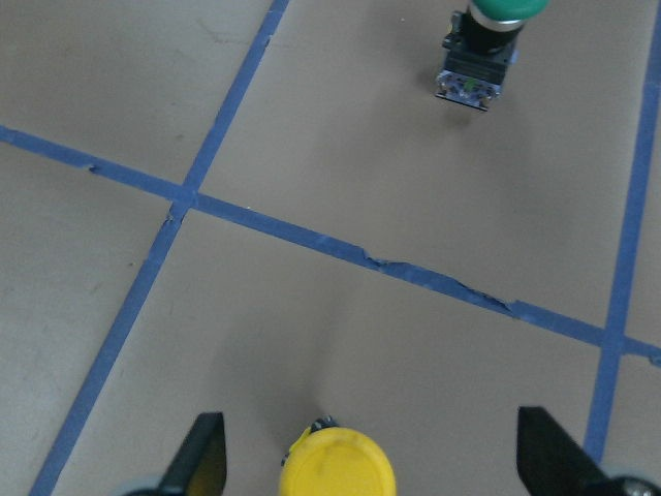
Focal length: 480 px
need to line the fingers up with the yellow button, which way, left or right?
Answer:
left
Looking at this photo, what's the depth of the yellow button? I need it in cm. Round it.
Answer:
16
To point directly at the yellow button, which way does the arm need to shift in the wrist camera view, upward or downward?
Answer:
down
